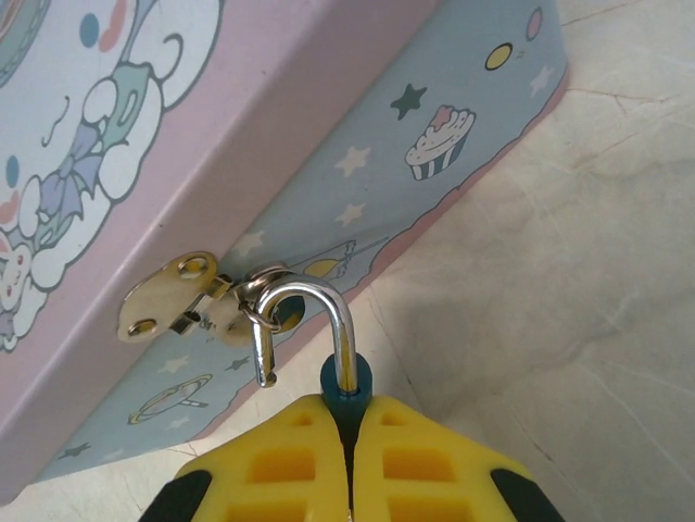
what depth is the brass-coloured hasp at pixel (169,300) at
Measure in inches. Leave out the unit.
2.8
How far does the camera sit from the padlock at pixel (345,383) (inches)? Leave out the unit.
3.3
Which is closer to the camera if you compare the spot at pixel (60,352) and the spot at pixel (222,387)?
spot at pixel (60,352)
